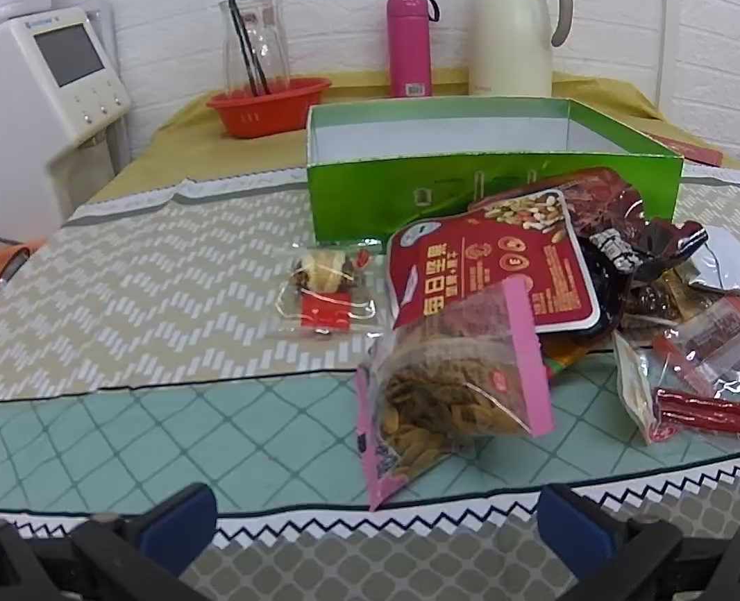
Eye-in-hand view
Along the camera's viewing axis, the spot at pixel (354,316) is 29.4 cm out.
In camera coordinates, the spot at pixel (280,492) has a depth of 19.4 cm.
The 3D distance between the open green box seen at (485,180) and the red sausage pack seen at (721,416) comes to 20.7 cm.
Of the open green box seen at (485,180) and the red sausage pack seen at (721,416), the one sitting further away is the open green box.
Between the spot at pixel (354,316) and the pink flask seen at (409,44), the distance is 57.9 cm.
